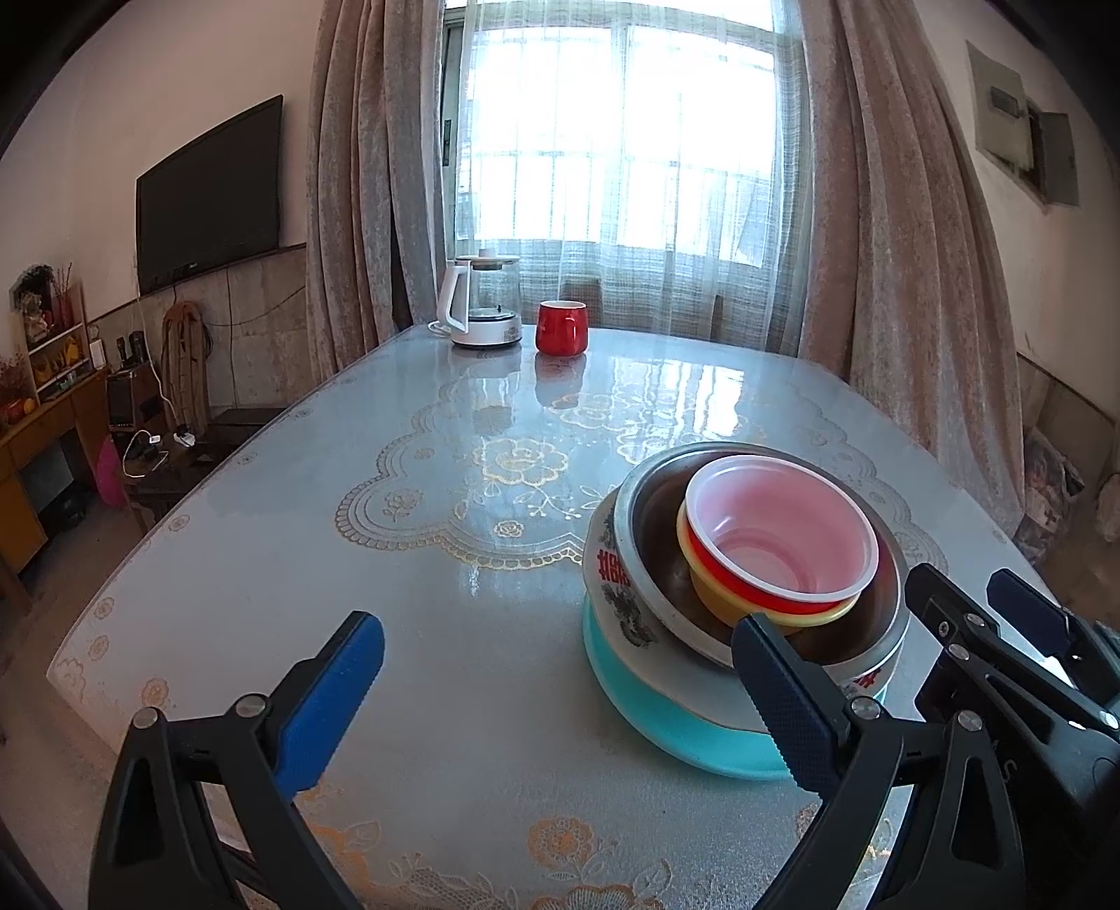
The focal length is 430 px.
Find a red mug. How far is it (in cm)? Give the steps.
Position in the image: (561, 327)
Endpoints: (535, 329), (588, 329)
Apparent size = 588 - 535 = 53 px
Physical size ~ 8.8 cm
Distance = focal length * physical size / apparent size = 430 * 8.8 / 53 = 71.4 cm
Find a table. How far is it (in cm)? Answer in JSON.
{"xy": [421, 560], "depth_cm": 28.5}
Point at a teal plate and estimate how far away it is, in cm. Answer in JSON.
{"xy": [672, 720], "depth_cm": 17.6}
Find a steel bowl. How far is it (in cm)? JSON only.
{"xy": [658, 517], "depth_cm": 23.2}
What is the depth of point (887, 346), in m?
0.788
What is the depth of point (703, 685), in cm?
15.1
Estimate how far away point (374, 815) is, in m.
0.139
